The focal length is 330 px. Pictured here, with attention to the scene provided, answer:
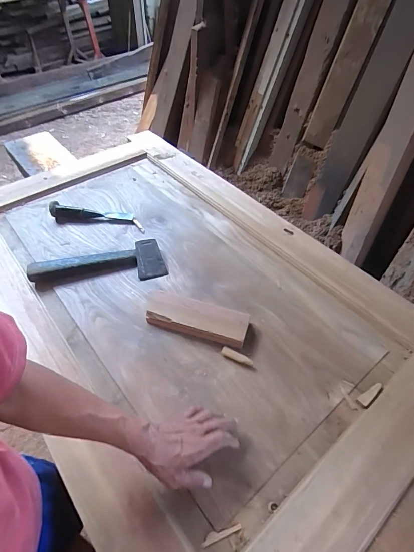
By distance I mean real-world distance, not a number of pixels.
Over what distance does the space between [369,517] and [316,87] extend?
4.110ft

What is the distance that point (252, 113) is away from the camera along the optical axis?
1.362 m

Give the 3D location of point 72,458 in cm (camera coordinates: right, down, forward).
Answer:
(-22.9, 31.0, 55.5)

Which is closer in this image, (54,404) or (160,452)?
(54,404)

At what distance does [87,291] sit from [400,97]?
102.6cm

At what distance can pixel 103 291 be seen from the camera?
804 mm

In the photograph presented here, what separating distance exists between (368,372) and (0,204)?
1095mm

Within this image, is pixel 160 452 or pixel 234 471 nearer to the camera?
pixel 160 452

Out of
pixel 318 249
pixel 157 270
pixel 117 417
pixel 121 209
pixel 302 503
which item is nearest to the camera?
pixel 117 417

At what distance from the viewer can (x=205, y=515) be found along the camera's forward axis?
0.521m

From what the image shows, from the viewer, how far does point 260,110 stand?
1.335 meters

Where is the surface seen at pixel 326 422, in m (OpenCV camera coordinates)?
(0.224, 0.275, 0.612)

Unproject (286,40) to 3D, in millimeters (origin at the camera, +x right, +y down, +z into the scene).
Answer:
(299, -889, 1231)

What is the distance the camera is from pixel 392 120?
958 millimetres

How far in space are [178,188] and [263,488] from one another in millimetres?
875

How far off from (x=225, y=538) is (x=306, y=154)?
47.22 inches

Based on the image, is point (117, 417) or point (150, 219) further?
point (150, 219)

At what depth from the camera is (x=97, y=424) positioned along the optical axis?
45.5 cm

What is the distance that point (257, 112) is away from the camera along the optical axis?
1347 millimetres

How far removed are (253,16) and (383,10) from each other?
1.744ft

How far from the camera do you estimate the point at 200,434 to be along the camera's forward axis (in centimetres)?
52.4

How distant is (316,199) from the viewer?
1256mm

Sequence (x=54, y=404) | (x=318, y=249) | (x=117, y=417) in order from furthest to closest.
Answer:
(x=318, y=249) > (x=117, y=417) > (x=54, y=404)
